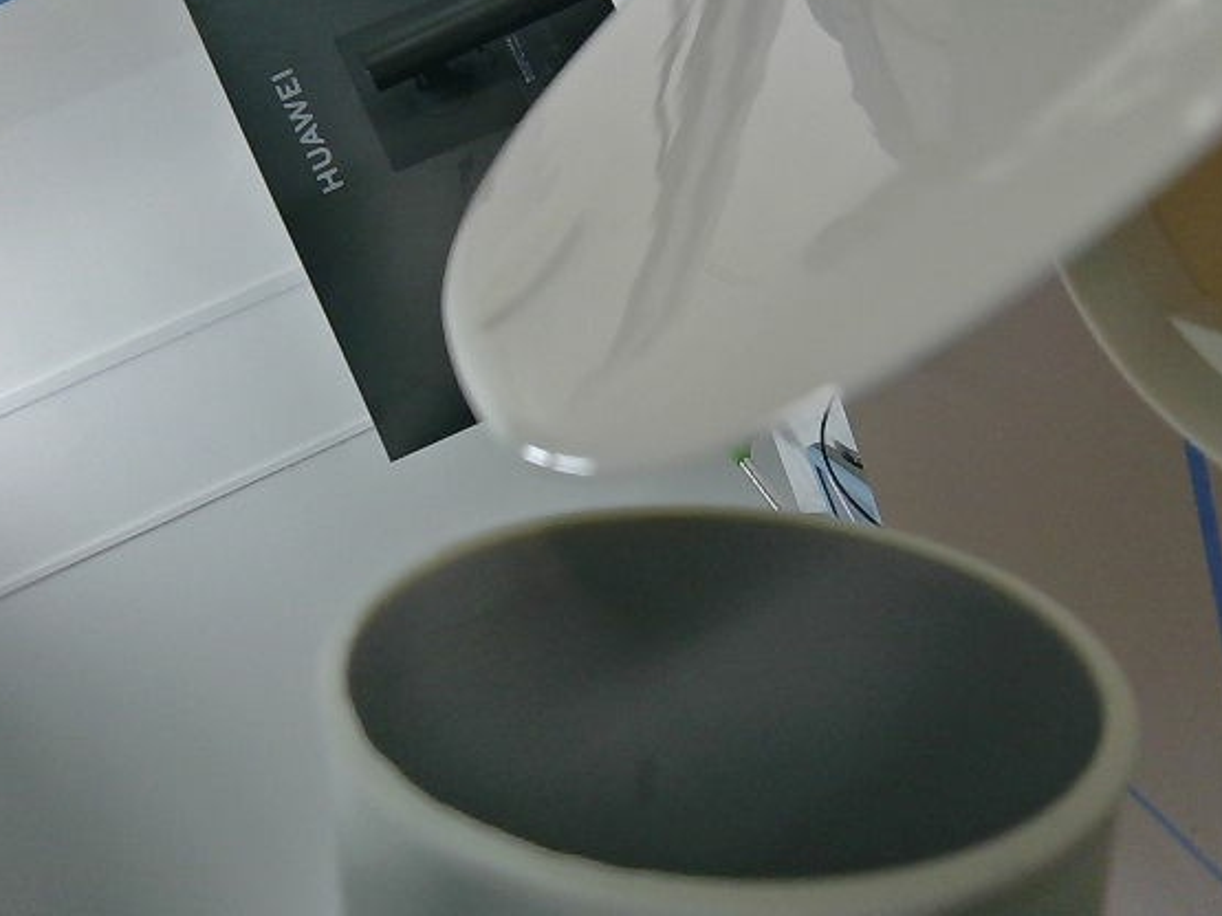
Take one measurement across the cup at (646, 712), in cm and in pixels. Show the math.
Actual size ≈ 10.1 cm
Edge pixels: (326, 712), (1132, 712)
Apparent size = 1132 - 326 = 806 px
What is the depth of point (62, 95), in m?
2.365
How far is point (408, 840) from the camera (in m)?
0.099
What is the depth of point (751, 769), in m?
0.145
